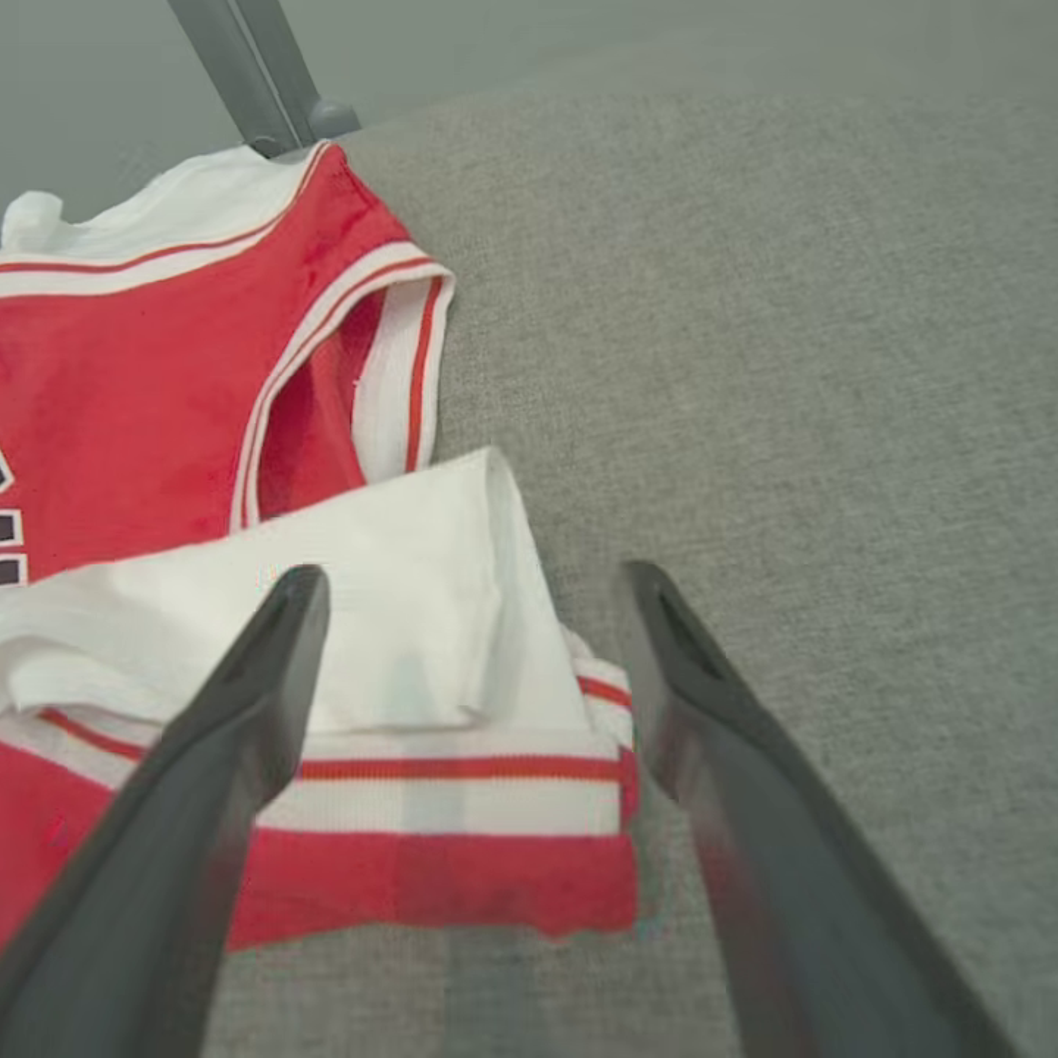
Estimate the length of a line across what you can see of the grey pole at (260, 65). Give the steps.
Actual span ≈ 7.4 cm
Endpoints: (216, 91), (297, 45)
Span in the image = sqrt((297 - 216)^2 + (91 - 45)^2) = 93 px
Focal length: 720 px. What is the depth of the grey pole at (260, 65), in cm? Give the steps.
Depth = focal length * actual span / span in the image = 720 * 7.4 / 93 = 57.3 cm
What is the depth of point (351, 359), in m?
0.209
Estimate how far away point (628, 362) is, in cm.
19.4
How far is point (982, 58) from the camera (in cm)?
23.2
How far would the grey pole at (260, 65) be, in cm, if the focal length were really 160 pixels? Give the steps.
Depth = focal length * actual span / span in the image = 160 * 7.4 / 93 = 12.7 cm
